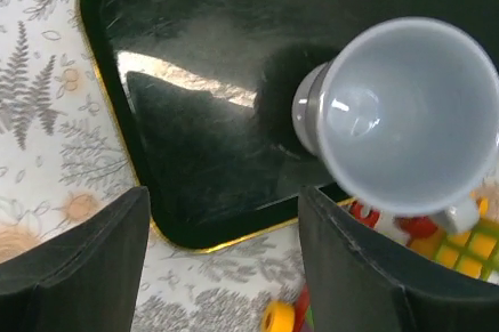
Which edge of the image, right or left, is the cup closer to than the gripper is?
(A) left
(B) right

B

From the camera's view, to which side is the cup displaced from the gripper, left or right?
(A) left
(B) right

B

